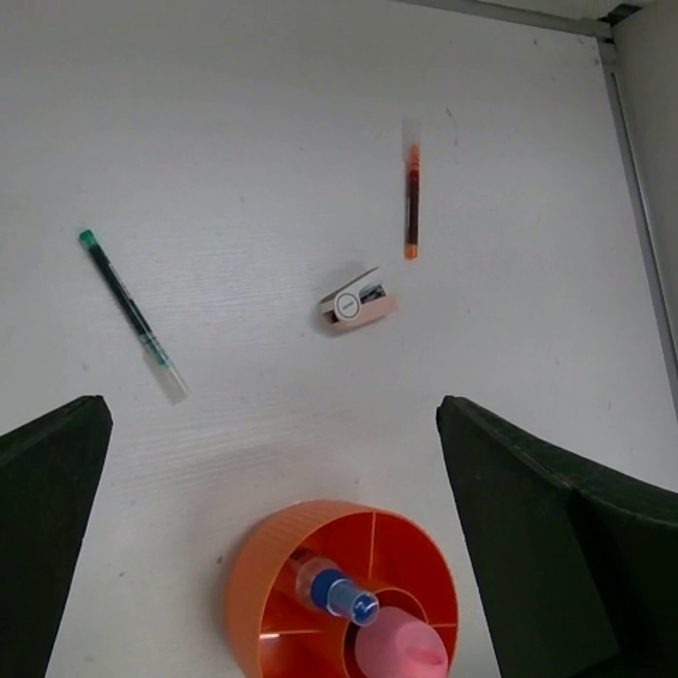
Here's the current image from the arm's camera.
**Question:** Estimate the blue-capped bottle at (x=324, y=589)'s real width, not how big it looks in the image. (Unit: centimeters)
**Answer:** 2.4 centimeters.

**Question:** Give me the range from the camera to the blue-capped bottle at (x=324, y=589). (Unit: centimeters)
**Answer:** 30.5 centimeters.

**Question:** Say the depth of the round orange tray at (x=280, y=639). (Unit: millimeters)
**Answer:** 337 millimeters.

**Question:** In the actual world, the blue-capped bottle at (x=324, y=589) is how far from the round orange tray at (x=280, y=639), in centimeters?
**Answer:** 6.1 centimeters.

